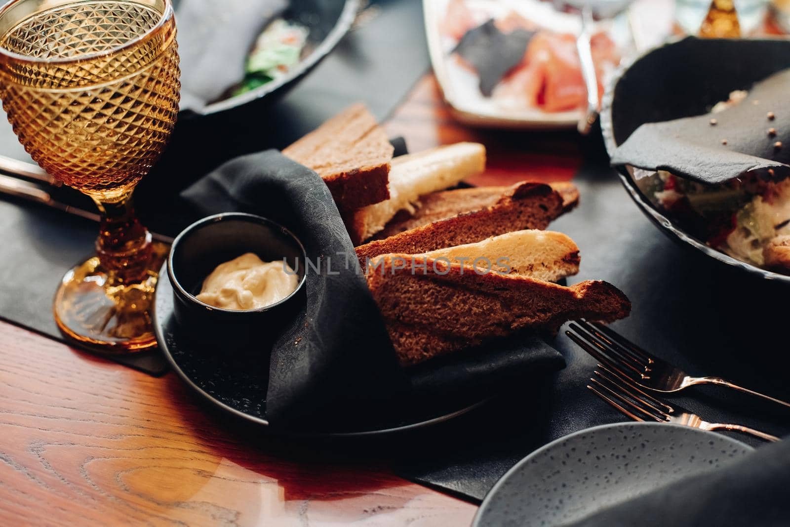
<question>Let me know whether the black cloth napkin at (x=343, y=311) is farther from the camera than 900 millimeters. Answer in JSON.</question>
<answer>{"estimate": false}</answer>
<question>What's the distance to the pile of toast from the camera position? In mm, please. Answer in JSON.</question>
<answer>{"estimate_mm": 543}</answer>
<question>Looking at this photo, what's the depth of the black ceramic plate at (x=251, y=381)? In mm, please. Answer in JSON.</question>
<answer>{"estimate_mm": 495}</answer>
<question>What's the camera's distance to the toasted bread slice at (x=476, y=304)? In mm, please. Answer in JSON.</question>
<answer>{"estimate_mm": 493}</answer>
<question>Find the depth of pixel (x=709, y=60). In mm, please. Answer in JSON.</question>
<answer>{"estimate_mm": 652}</answer>
<question>How far back from the lens is pixel (x=7, y=285)? In mm, please. Answer in JSON.</question>
<answer>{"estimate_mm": 566}</answer>
<question>Depth check: which is nearer the camera, pixel (x=37, y=322) or pixel (x=71, y=122)? Answer in JSON.</question>
<answer>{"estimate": "pixel (x=71, y=122)"}</answer>
<question>What's the camera's distance to the silver fork at (x=653, y=405)? In mm, please. Answer in JSON.</question>
<answer>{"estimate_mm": 498}</answer>
